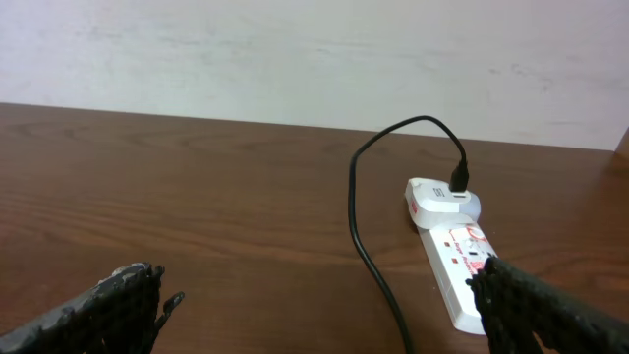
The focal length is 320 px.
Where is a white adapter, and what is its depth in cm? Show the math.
Position in the image: (444, 210)
Edges: (430, 263), (487, 241)
Apparent span = √((487 − 430)² + (263 − 241)²) = 61 px
Physical span ≈ 6.5 cm
Depth = focal length × physical span ÷ apparent span = 320 × 6.5 ÷ 61 = 34.1 cm
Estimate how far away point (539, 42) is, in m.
0.535
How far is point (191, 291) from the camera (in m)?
0.287
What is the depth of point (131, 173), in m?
0.450
